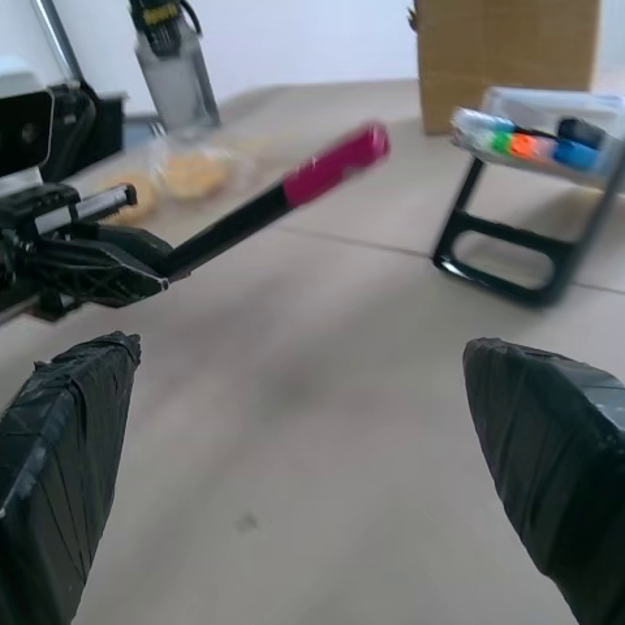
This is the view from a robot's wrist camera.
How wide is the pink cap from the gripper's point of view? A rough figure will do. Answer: Somewhere near 11 mm.
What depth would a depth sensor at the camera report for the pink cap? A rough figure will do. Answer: Estimated at 177 mm.
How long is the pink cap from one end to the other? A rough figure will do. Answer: 41 mm, roughly.
